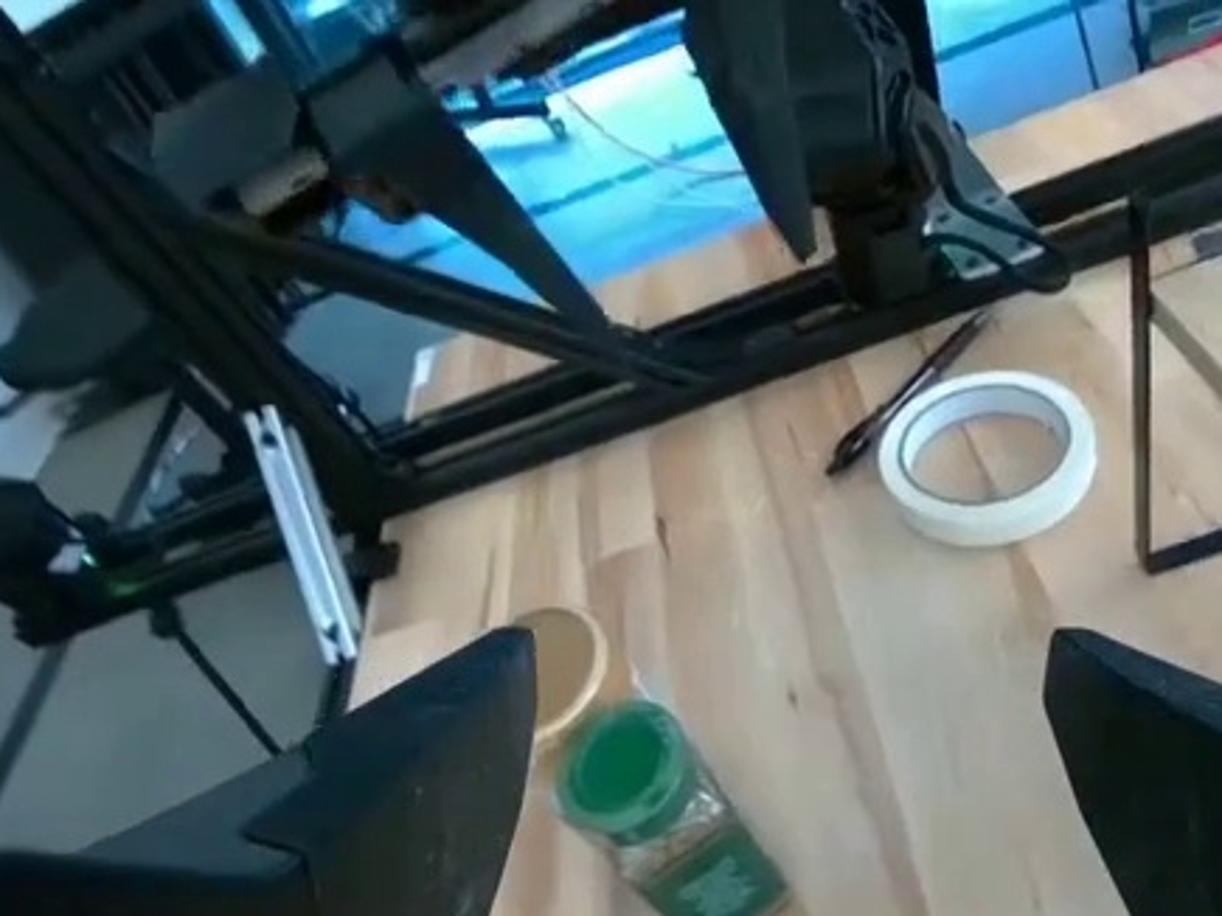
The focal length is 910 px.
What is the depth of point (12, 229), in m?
2.286
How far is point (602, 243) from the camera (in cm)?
236.3
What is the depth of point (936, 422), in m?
0.479
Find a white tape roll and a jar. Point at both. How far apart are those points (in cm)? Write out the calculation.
White tape roll: at (970, 524), depth ≈ 42.1 cm
Jar: at (641, 799), depth ≈ 27.3 cm
Gap in the image plane ≈ 16.2 cm
Depth gap = 42.1 − 27.3 = 14.8 cm
Straight-line distance = √(gap in the image plane² + depth gap²) = √(16.2² + 14.8²) = 21.9 cm
